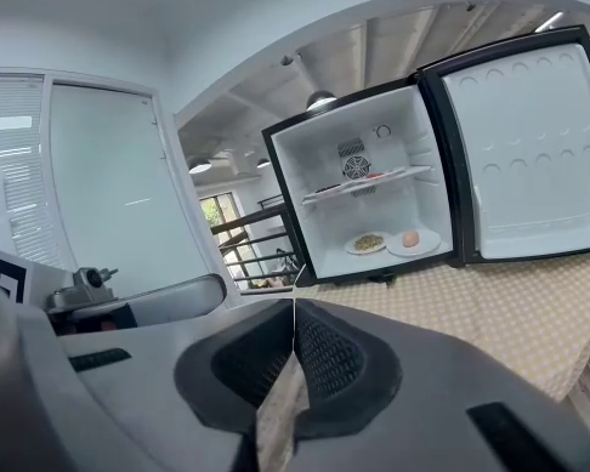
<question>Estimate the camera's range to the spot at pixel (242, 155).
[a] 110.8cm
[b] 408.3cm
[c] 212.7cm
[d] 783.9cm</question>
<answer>[b]</answer>
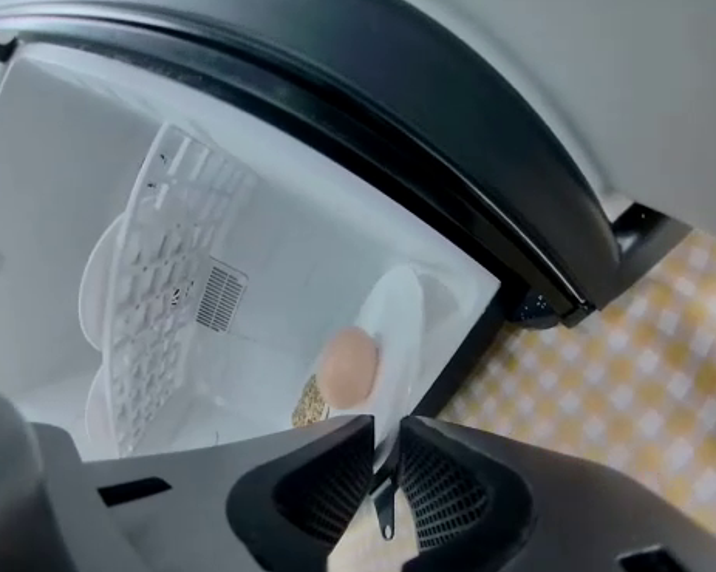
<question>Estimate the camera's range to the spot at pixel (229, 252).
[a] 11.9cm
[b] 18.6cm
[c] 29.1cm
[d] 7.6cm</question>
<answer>[c]</answer>
